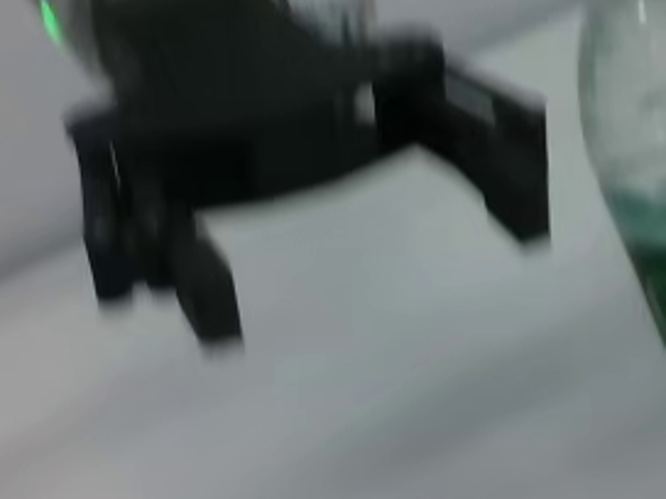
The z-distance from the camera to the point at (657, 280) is 43 cm.
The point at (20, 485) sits 64 cm from the camera.
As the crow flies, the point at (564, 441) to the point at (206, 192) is 18 cm.
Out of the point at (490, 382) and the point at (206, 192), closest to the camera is the point at (206, 192).
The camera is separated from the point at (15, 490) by 64 cm.
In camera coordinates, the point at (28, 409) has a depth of 70 cm.
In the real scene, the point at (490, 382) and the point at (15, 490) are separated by 21 cm, point to point.
